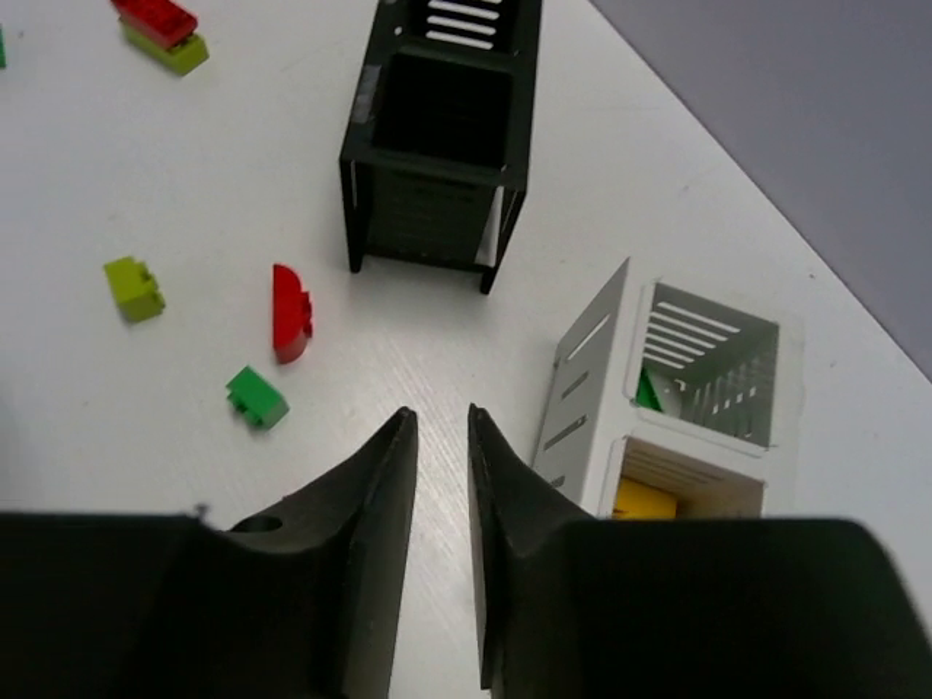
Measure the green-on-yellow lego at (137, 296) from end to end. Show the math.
True size ~ 4.2 cm
Endpoints: (123, 258), (146, 318)
Size in pixels = sqrt((146 - 123)**2 + (318 - 258)**2) = 64 px
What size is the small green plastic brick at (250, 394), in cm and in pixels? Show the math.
True size ~ 3.9 cm
Endpoints: (234, 378), (278, 422)
Size in pixels = sqrt((278 - 234)**2 + (422 - 378)**2) = 62 px
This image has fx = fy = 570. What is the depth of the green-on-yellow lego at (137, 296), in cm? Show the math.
Depth = focal length * true size / size in pixels = 570 * 4.2 / 64 = 37.4 cm
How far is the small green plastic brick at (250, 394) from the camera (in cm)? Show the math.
Depth = focal length * true size / size in pixels = 570 * 3.9 / 62 = 35.9 cm
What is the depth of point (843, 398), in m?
0.46
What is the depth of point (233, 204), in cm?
43.9
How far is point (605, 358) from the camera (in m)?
0.30
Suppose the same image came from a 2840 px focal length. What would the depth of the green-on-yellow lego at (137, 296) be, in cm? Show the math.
Depth = focal length * true size / size in pixels = 2840 * 4.2 / 64 = 186.4 cm
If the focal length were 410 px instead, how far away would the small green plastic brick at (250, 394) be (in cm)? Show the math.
Depth = focal length * true size / size in pixels = 410 * 3.9 / 62 = 25.8 cm
